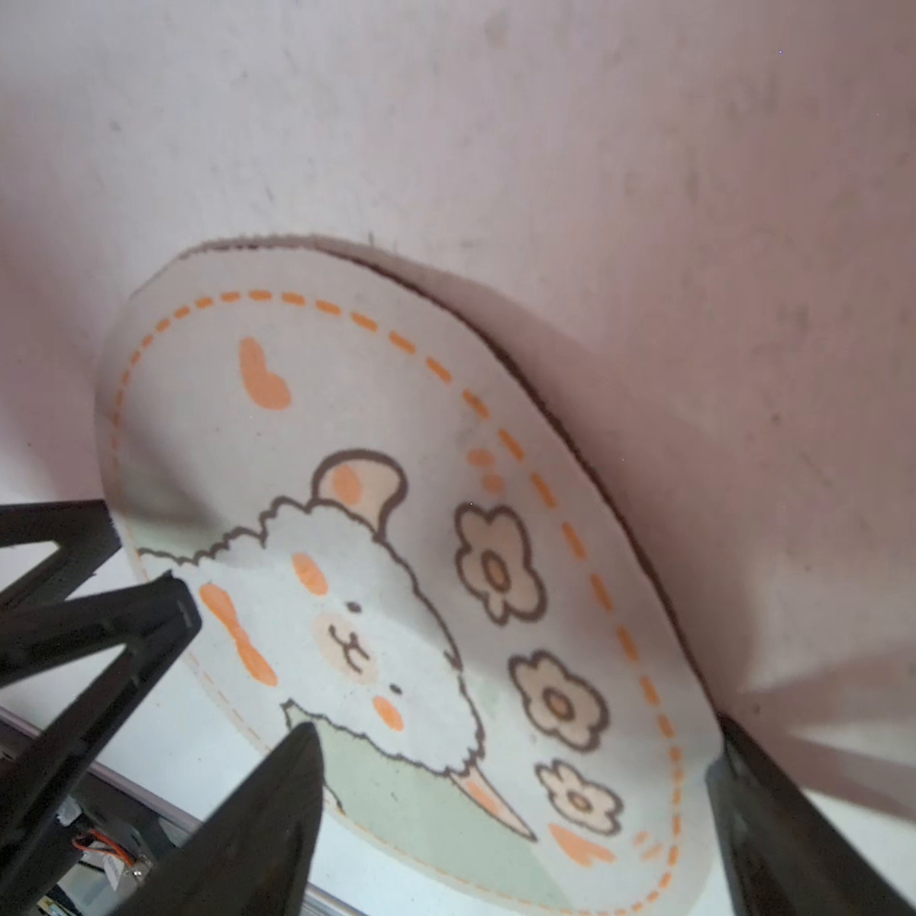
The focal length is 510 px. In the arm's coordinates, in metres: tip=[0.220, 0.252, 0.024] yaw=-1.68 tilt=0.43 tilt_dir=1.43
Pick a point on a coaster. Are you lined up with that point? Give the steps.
Coaster: at (341, 472)
Spot straight below the gripper: (553, 698)
Gap right in the picture: about -0.048 m
Gap up in the picture: about 0.038 m
Picture right, in the arm's axes = (cos(yaw), sin(yaw)) = (cos(-1.68), sin(-1.68)) = (-0.109, -0.994)
Picture up, in the arm's axes = (-sin(yaw), cos(yaw)) = (0.994, -0.109)
Move = gap right * picture right + gap up * picture up = -0.048 * (-0.109, -0.994) + 0.038 * (0.994, -0.109) = (0.043, 0.044) m
Goal = tip + move = (0.220, 0.252) + (0.043, 0.044) = (0.263, 0.296) m
Distance to move = sqrt(0.043^2 + 0.044^2) = 0.062 m
Lined up (within 0.02 m)? 0.062 >= 0.02, so no
